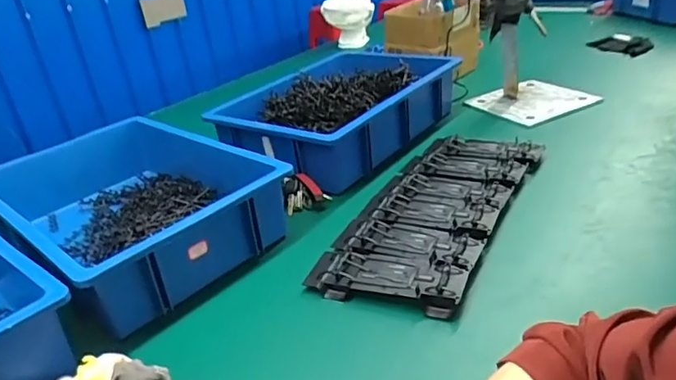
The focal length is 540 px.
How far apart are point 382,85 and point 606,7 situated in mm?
1155

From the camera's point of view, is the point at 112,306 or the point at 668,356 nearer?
the point at 668,356

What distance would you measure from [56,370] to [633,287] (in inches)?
25.64

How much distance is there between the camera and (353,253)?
683mm

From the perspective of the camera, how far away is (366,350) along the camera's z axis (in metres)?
0.588

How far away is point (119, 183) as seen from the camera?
0.977 m

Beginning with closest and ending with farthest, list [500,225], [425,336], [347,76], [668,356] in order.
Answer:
[668,356] < [425,336] < [500,225] < [347,76]

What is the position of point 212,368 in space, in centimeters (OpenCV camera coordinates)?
(-13.9, 19.7, 59.0)

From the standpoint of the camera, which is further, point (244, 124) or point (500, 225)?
point (244, 124)

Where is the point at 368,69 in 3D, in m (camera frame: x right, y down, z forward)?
(0.062, -0.247, 1.097)

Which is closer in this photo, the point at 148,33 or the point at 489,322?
the point at 489,322

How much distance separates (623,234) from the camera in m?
0.691

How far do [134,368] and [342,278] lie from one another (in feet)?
0.823

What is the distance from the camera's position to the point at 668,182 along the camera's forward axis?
78.3cm

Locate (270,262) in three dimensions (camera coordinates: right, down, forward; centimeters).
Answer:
(-9.2, 9.9, 72.9)

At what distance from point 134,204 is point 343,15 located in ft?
3.476

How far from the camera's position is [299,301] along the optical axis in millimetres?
655

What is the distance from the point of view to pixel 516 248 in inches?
26.96

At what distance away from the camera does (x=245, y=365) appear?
590mm

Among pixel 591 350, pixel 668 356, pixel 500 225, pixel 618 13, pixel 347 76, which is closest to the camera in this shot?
pixel 668 356

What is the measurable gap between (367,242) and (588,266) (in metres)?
0.270

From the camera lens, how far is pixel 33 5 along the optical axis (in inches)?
87.61

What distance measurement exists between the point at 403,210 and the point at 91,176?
59.6 centimetres
